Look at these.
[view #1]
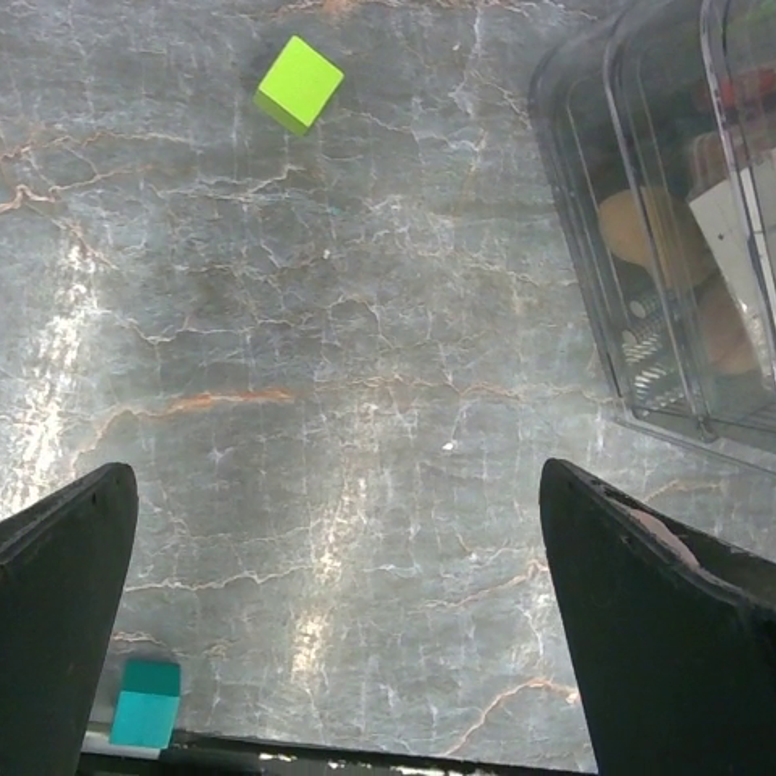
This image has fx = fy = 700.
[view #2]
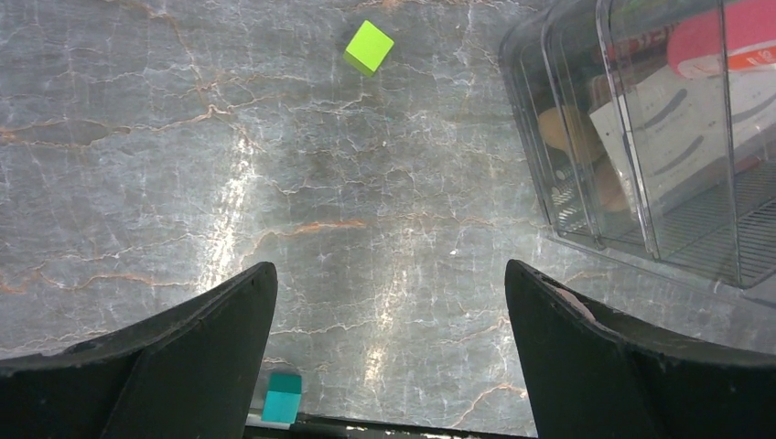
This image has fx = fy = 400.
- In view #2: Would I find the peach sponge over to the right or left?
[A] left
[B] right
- B
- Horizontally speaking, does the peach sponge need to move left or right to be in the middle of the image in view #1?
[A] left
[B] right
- A
